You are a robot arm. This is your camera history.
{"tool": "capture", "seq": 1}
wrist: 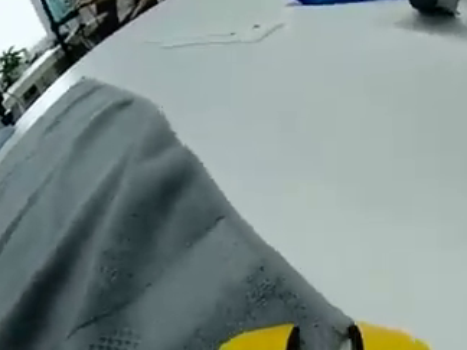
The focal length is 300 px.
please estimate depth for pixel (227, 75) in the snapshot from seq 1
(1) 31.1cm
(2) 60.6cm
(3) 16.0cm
(1) 31.1cm
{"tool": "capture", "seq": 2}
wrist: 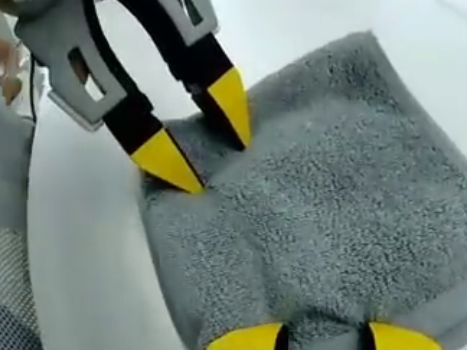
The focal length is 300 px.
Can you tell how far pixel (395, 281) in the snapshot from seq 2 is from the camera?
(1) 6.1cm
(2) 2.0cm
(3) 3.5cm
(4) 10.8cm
(4) 10.8cm
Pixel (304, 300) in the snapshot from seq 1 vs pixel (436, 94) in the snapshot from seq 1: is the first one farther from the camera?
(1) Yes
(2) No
(2) No
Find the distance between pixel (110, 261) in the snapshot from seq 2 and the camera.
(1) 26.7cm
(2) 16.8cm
(2) 16.8cm
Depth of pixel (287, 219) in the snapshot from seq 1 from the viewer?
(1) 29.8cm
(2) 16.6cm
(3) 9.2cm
(2) 16.6cm
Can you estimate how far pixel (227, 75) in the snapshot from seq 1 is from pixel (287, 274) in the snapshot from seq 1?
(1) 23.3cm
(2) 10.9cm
(1) 23.3cm
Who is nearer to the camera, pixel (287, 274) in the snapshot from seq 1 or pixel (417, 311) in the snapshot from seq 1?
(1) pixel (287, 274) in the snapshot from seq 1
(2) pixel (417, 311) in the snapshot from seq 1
(2) pixel (417, 311) in the snapshot from seq 1
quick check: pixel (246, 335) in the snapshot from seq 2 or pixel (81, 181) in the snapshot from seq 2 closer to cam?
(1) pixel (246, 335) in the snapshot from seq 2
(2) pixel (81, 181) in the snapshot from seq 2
(1) pixel (246, 335) in the snapshot from seq 2
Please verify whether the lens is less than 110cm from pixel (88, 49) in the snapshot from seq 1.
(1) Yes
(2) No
(2) No
